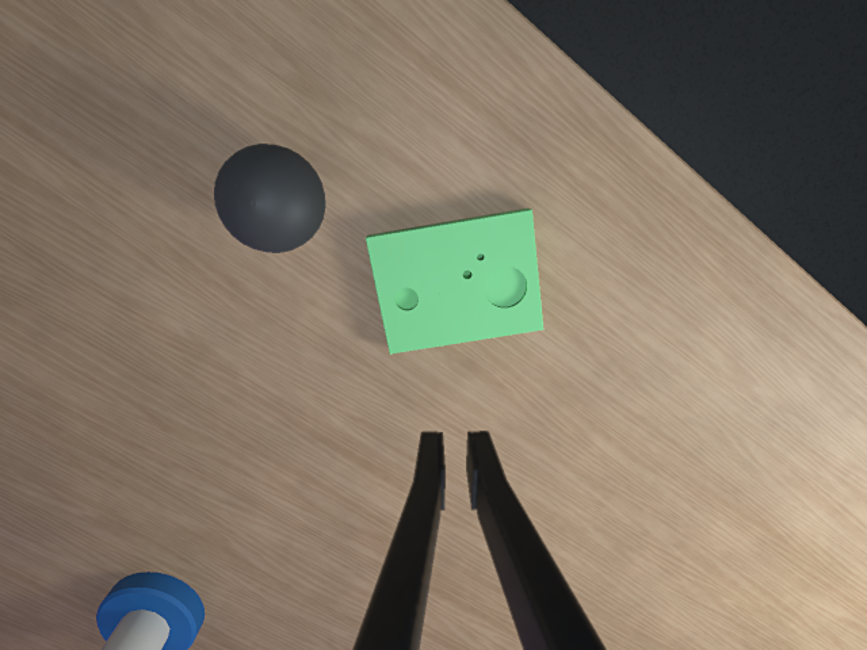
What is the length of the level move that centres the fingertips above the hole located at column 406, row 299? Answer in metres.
0.024 m
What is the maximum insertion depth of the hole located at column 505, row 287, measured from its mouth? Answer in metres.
0.004 m
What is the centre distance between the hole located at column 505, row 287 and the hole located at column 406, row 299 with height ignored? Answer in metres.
0.072 m
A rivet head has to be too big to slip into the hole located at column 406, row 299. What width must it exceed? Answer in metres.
0.017 m
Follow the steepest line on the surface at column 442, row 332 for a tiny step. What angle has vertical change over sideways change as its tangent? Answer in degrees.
0 deg
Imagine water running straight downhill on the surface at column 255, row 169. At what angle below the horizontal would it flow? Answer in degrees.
34 deg
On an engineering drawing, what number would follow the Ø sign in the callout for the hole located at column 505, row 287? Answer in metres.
0.031 m
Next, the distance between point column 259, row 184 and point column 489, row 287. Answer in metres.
0.167 m
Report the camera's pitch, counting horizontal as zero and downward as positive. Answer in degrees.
72 deg
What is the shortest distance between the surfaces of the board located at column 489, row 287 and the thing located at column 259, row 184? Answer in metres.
0.031 m
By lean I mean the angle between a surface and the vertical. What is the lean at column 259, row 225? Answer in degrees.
67 deg
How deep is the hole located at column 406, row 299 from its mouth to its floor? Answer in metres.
0.005 m
